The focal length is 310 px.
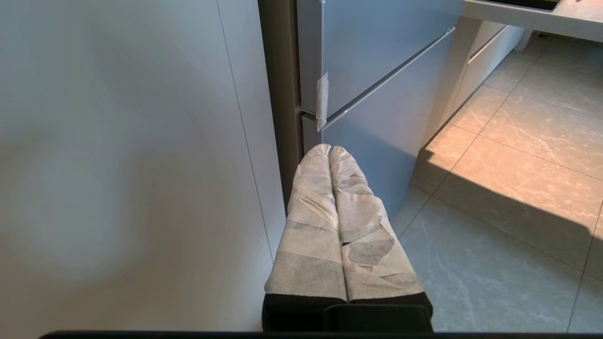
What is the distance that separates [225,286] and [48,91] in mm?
553

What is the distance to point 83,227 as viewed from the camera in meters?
0.39

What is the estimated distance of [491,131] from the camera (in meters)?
1.76

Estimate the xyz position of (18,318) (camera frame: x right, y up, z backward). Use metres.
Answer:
(-0.344, -0.183, -0.385)

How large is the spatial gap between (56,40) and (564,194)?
6.126 ft

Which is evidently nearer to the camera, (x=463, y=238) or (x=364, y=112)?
(x=364, y=112)

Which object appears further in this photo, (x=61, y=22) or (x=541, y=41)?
(x=541, y=41)

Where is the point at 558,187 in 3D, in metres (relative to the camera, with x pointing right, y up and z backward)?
(1.237, -0.082, -1.463)

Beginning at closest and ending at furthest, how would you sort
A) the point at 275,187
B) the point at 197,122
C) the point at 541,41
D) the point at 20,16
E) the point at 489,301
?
the point at 20,16
the point at 197,122
the point at 275,187
the point at 489,301
the point at 541,41

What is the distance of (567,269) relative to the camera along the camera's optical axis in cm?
118.6

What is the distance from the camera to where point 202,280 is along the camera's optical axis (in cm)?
64.8

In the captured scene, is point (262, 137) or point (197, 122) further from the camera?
point (262, 137)

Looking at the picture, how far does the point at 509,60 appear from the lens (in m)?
2.27

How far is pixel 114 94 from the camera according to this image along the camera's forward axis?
348mm

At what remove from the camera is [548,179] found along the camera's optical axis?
4.912ft

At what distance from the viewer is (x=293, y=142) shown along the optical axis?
0.64 m

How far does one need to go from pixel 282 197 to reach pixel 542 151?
63.47 inches

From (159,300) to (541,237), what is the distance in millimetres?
1461

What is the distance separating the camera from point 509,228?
132.2 centimetres

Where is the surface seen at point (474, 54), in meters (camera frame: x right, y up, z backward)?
(0.854, 0.563, -1.502)

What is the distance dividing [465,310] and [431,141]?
2.988 feet

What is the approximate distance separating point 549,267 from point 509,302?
0.25 meters

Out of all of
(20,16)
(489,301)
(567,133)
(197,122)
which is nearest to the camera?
(20,16)
